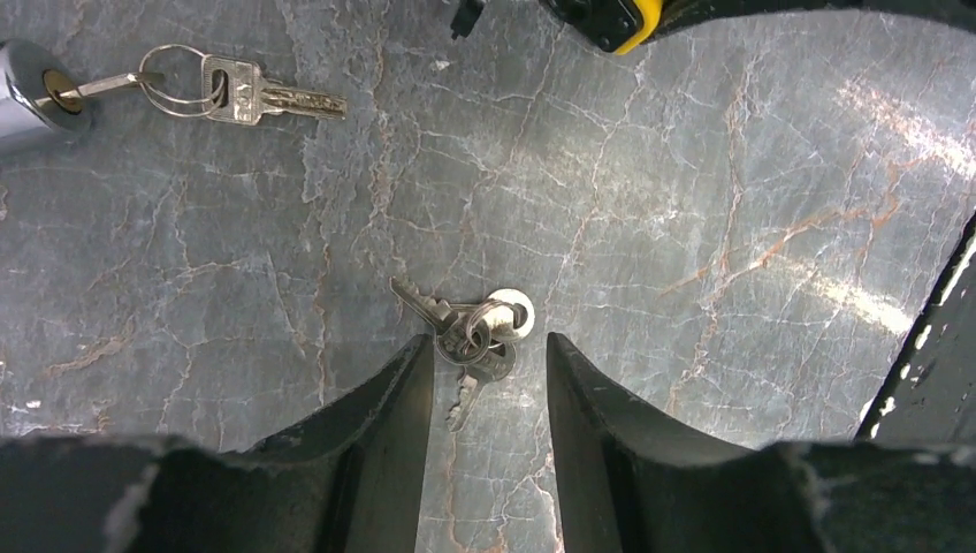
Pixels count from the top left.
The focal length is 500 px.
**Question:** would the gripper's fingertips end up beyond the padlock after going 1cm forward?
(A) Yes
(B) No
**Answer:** B

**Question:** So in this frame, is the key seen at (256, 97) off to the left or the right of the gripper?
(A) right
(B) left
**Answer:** B

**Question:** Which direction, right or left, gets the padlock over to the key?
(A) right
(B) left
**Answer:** A

